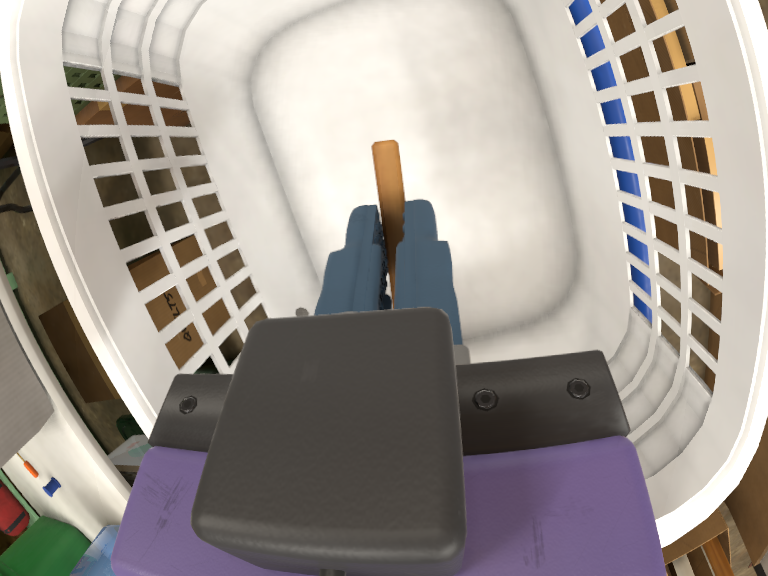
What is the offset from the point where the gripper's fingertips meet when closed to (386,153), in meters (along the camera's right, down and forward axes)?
(-0.004, -0.029, -0.013)

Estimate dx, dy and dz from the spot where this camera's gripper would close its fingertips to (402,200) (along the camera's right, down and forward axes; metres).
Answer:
(0.003, -0.012, -0.006)

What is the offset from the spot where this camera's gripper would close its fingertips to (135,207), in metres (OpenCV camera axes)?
(-0.173, -0.032, 0.070)

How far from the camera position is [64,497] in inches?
25.41

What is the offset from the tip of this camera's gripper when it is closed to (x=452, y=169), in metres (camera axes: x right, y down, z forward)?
(0.064, -0.097, 0.224)

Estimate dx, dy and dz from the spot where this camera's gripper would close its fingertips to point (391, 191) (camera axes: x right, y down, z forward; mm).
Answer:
(-2, -15, -8)

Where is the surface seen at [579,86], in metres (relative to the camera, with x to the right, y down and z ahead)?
(0.155, -0.160, 0.259)

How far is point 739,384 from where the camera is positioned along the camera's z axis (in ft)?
0.537

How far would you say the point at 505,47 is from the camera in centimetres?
32.7

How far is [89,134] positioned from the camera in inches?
7.59

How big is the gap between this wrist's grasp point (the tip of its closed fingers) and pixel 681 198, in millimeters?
181

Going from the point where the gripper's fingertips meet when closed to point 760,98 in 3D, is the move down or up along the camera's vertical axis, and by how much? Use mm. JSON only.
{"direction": "up", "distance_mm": 61}

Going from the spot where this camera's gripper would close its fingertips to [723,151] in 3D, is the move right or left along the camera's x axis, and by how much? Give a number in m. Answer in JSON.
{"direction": "right", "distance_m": 0.165}

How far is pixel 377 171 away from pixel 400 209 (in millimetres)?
17

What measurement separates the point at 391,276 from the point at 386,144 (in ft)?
0.175

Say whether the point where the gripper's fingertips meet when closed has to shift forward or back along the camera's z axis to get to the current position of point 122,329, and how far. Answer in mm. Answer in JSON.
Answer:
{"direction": "forward", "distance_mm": 46}

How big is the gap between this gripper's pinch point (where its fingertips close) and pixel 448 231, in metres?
0.259

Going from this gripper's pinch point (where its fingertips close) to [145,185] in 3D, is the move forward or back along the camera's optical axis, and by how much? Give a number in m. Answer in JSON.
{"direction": "forward", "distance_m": 0.080}

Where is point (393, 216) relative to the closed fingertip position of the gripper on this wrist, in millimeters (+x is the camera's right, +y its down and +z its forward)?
(-1, -6, -4)
